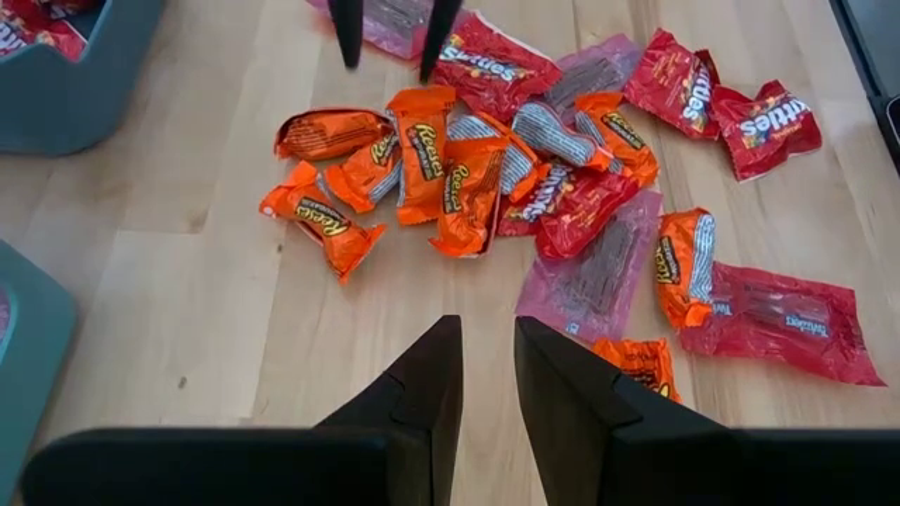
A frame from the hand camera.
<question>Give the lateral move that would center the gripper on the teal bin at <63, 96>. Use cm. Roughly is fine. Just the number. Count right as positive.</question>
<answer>-21</answer>
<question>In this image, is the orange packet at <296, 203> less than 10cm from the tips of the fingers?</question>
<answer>No</answer>
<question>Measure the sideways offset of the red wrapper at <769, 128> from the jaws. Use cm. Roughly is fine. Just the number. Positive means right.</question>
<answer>20</answer>
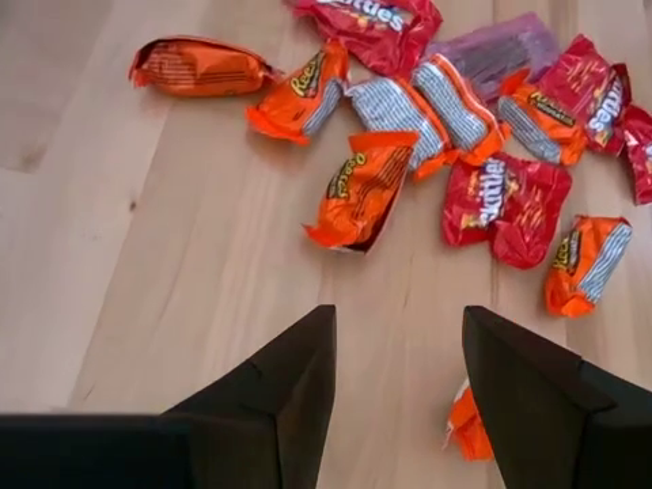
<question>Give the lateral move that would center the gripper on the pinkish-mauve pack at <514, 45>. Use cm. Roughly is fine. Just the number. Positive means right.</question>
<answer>9</answer>
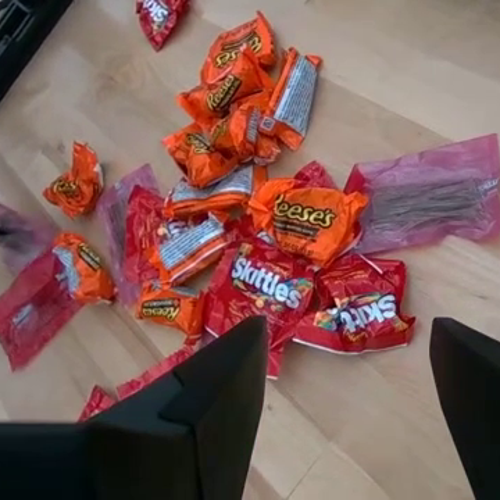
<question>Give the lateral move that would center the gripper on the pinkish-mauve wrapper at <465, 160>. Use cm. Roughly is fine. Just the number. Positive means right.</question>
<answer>8</answer>
